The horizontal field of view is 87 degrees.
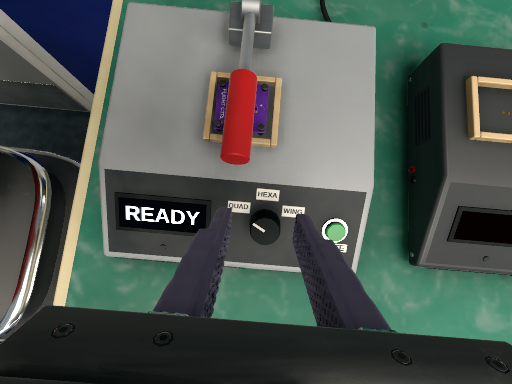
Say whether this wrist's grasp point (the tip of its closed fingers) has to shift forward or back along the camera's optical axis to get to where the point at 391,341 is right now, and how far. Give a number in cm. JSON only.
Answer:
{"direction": "back", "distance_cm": 13.6}

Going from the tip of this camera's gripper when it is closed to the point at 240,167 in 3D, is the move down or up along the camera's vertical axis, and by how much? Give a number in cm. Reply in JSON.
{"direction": "up", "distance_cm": 4.8}

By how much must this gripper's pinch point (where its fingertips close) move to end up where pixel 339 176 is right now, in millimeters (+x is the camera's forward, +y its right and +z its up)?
(36, 70, 40)

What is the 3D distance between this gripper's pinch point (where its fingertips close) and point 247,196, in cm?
4.6

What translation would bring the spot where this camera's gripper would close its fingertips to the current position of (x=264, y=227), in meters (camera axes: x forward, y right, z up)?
(0.026, 0.002, -0.005)

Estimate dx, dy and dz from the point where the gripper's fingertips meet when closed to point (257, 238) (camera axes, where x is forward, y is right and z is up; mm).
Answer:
(28, -4, -15)

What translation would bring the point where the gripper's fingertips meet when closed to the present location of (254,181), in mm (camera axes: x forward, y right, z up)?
(35, -7, 35)

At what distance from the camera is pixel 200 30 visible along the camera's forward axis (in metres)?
0.26

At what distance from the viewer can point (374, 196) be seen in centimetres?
30.2

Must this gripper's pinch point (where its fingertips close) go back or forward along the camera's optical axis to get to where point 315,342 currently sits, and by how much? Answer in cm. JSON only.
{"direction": "back", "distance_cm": 13.8}

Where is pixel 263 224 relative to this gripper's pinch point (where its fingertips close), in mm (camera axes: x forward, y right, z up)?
(25, 1, -2)

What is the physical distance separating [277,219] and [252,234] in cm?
2.6

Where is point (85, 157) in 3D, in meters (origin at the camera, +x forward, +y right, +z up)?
(0.301, -0.191, 0.039)

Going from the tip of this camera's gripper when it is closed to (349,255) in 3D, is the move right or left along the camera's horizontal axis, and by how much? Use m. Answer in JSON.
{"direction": "right", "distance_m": 0.085}

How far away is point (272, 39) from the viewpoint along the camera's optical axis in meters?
0.26

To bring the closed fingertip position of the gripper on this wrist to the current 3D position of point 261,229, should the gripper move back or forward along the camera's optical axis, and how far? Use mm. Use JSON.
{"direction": "forward", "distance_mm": 26}

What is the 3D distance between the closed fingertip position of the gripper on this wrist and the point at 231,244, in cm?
6.3

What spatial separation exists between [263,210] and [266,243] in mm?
29

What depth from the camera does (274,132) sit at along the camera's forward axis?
23.9cm

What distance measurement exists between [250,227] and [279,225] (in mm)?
25
